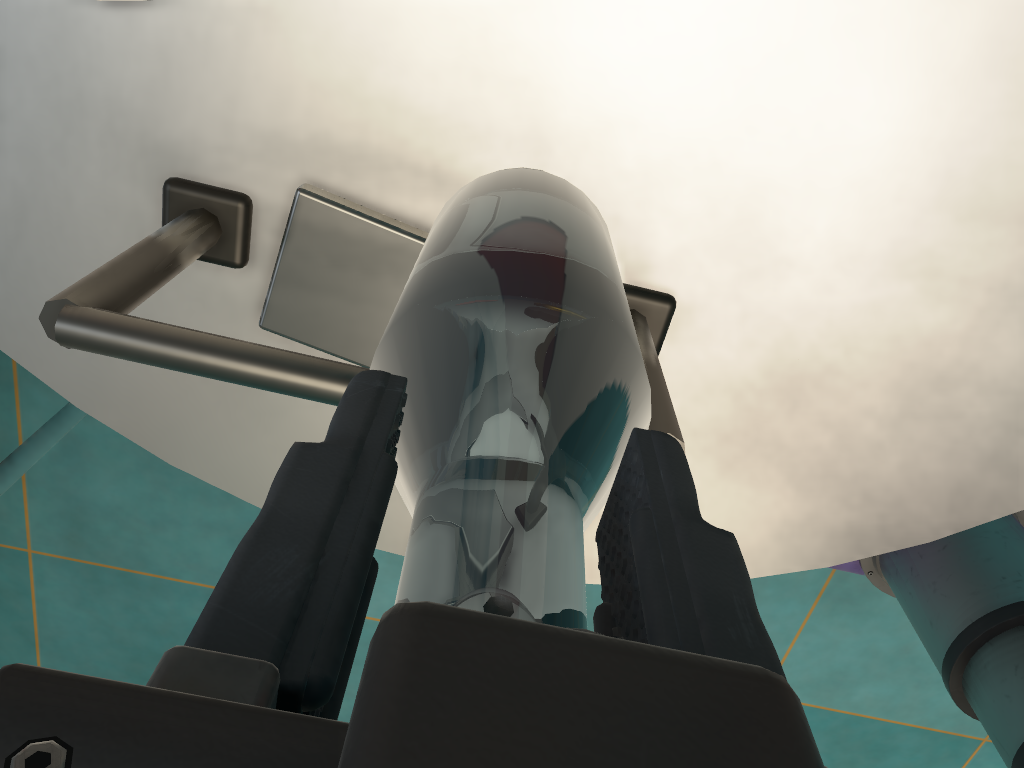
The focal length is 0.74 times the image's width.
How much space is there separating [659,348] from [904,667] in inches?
57.89

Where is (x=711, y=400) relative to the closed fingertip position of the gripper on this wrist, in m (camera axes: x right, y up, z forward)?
(0.112, 0.006, 0.266)

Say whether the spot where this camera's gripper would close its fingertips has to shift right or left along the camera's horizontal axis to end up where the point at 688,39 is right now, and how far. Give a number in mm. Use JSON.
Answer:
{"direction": "right", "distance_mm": 80}

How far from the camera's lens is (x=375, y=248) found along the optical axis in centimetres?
37.6

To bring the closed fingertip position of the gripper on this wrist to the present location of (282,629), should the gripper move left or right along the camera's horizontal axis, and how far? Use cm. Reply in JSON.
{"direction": "left", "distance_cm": 2.5}

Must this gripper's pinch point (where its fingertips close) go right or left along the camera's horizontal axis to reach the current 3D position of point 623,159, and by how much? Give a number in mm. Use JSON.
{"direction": "right", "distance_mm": 54}

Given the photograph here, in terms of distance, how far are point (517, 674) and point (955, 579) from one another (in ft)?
2.93

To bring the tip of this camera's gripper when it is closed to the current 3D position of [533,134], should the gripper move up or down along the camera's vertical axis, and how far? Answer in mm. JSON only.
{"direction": "up", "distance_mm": 133}

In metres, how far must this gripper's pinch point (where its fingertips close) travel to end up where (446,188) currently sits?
0.25

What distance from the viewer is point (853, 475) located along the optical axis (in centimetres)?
44.3

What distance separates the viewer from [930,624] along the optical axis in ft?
2.64

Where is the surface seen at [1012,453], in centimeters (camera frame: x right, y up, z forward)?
(28.3, -3.9, 43.3)

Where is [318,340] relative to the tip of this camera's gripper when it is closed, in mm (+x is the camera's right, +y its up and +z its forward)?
(-100, 38, 242)

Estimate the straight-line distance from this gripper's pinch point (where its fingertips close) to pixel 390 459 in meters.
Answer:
0.04

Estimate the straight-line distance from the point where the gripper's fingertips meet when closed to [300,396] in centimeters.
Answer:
14.0

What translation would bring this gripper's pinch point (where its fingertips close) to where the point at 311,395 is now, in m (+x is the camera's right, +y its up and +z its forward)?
(-0.071, 0.011, 0.116)

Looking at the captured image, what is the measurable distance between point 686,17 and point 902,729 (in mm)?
1744

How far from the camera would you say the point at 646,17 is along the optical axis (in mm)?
337

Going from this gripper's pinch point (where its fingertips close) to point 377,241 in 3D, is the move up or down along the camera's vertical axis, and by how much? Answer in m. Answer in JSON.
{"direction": "up", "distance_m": 0.085}

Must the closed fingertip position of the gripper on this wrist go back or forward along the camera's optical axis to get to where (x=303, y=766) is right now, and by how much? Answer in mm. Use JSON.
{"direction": "back", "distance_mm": 93}
